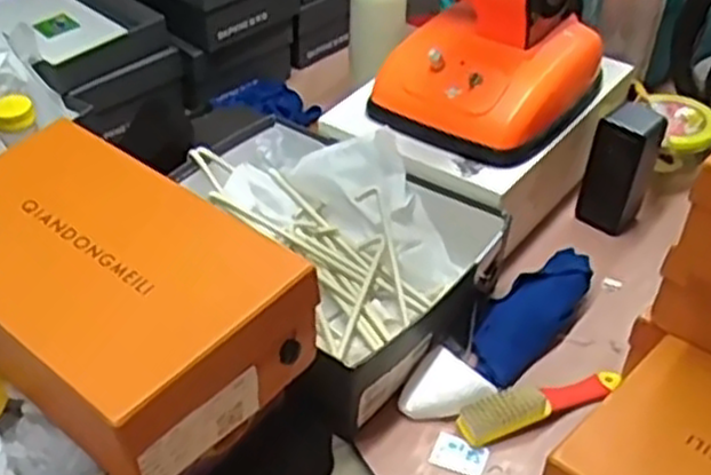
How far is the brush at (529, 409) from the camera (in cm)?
75.3
